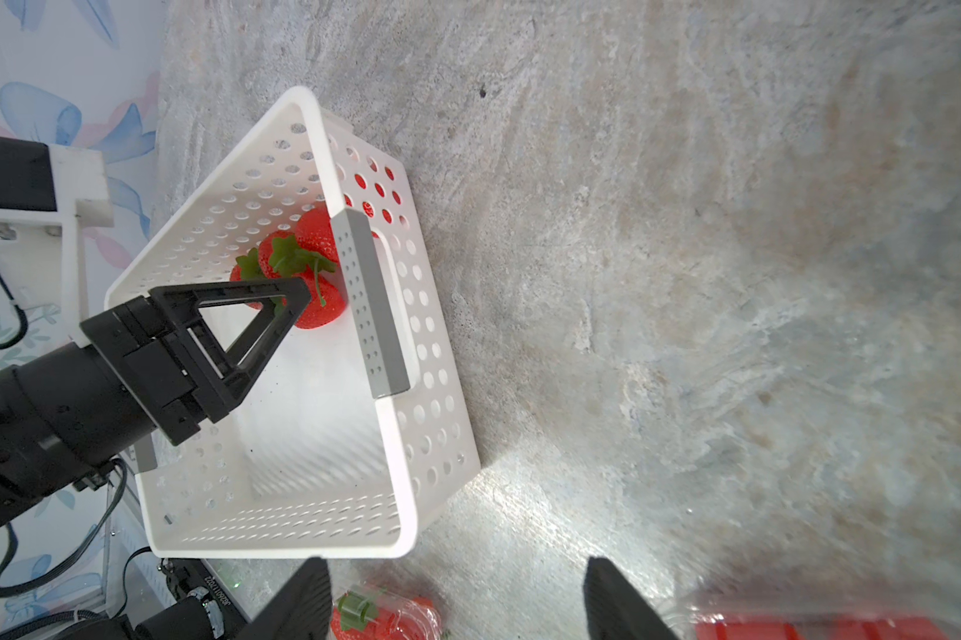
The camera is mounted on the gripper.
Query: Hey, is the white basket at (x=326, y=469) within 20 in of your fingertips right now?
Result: Yep.
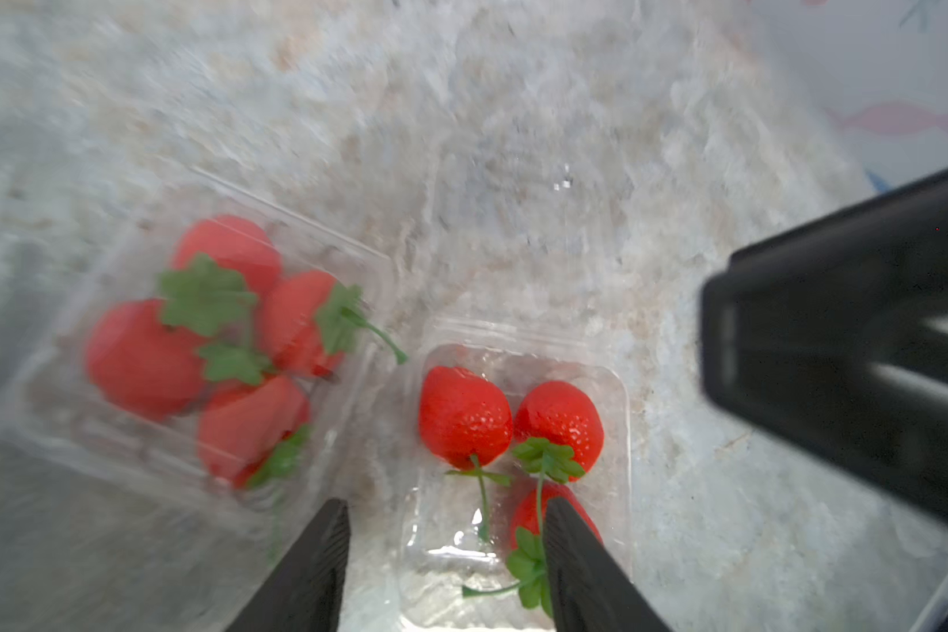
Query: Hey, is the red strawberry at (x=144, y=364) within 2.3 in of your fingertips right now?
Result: Nope.
